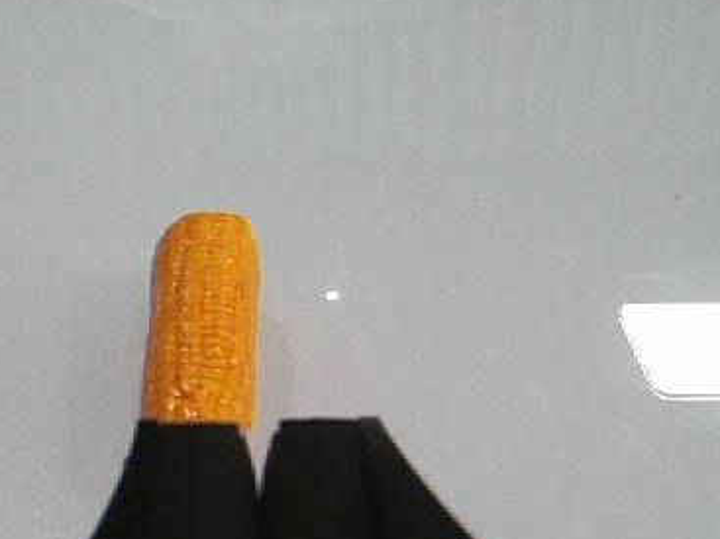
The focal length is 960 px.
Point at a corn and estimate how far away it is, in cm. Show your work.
Location: (205, 279)
Edges: (152, 318), (254, 322)
Size in pixels = √((254 − 152)² + (322 − 318)²) = 102 px
Actual size ≈ 3.7 cm
Depth = focal length × actual size ÷ size in pixels = 960 × 3.7 ÷ 102 = 34.8 cm
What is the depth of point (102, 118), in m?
0.586
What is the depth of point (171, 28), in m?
0.718
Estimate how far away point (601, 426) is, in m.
0.346
